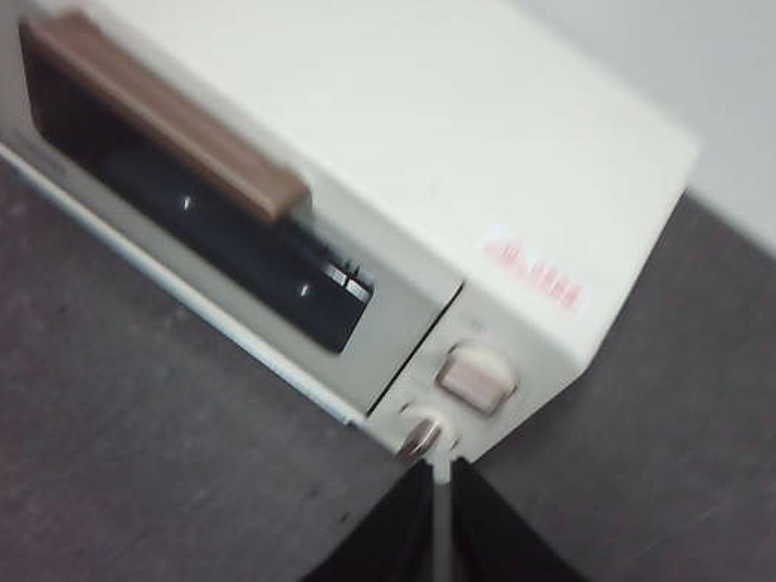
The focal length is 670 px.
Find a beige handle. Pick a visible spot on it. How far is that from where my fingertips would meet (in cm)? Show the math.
Where the fingertips would meet: pixel (444, 478), depth ~ 12.3 cm
Beige handle: pixel (66, 39), depth ~ 28.4 cm
Ahead = object depth - fingertip depth = 28.4 - 12.3 = 16.1 cm
Right of the fingertips ~ -15.7 cm
Down from the fingertips ~ -14.6 cm
Straight-line distance = sqrt(ahead**2 + right**2 + down**2) = sqrt(16.1**2 + (-15.7)**2 + (-14.6)**2) = 26.8 cm
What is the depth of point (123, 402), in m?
0.402
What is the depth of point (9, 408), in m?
0.378
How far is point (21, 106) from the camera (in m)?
0.378
